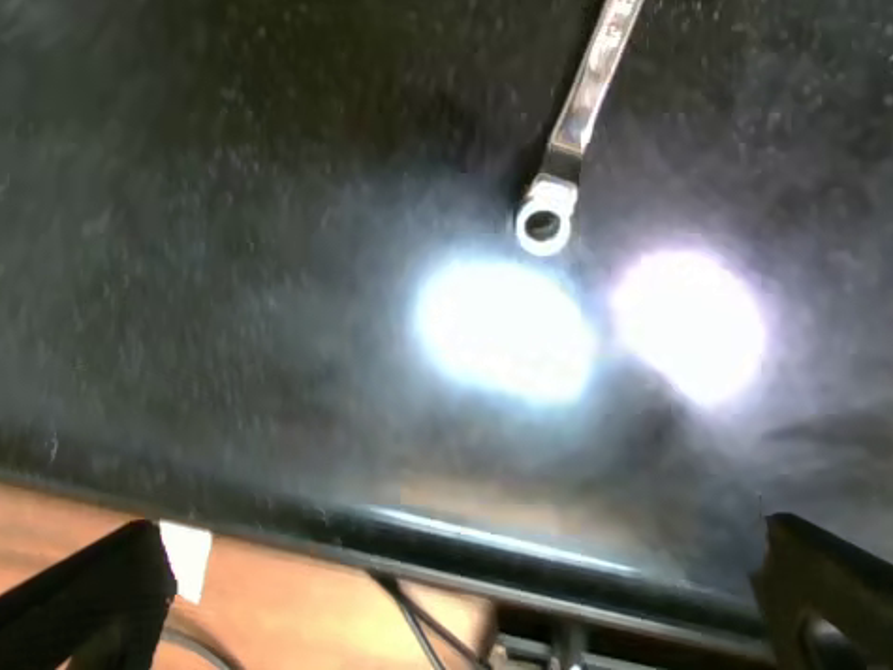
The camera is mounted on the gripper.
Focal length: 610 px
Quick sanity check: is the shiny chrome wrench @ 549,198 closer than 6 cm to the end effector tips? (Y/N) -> N.
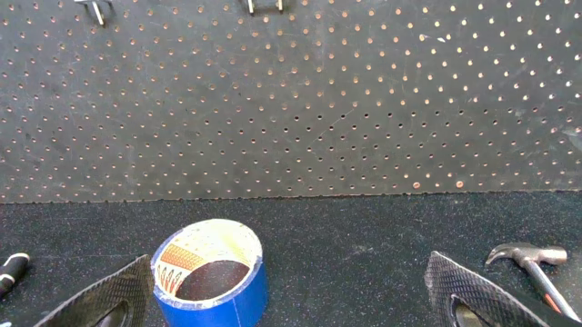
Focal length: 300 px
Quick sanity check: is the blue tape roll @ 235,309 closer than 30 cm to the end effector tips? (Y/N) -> Y.
